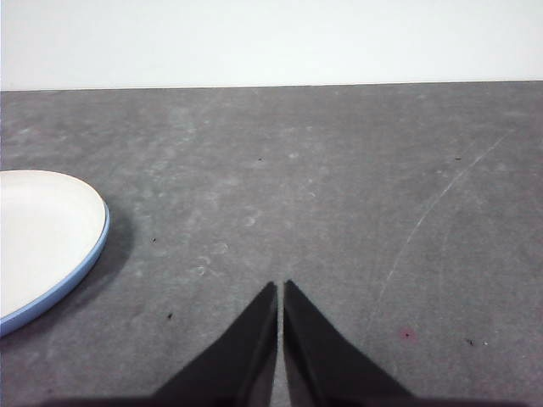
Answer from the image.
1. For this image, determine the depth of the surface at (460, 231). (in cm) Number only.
33
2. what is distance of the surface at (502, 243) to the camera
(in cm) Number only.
31
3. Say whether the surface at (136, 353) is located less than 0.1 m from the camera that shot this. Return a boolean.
false
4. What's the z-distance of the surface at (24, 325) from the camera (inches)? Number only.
10
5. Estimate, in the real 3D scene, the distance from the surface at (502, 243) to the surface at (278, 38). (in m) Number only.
0.49
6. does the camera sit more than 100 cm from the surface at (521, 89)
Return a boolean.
false
